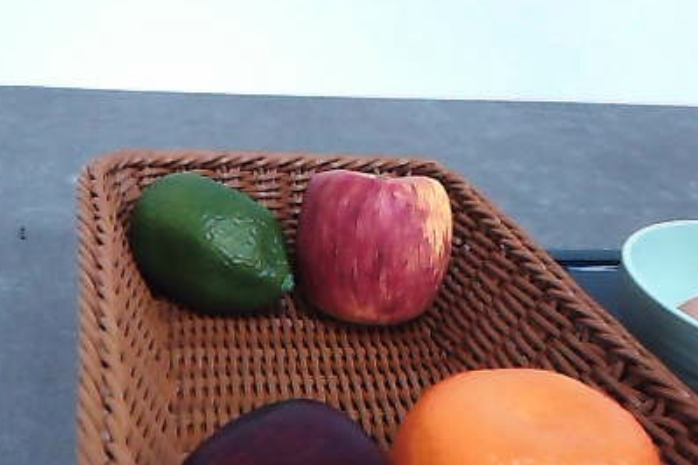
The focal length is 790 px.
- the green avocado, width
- 5.6 cm
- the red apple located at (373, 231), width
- 6.6 cm
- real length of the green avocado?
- 8.0 cm
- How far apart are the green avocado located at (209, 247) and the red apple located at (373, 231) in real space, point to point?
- 7.1 cm
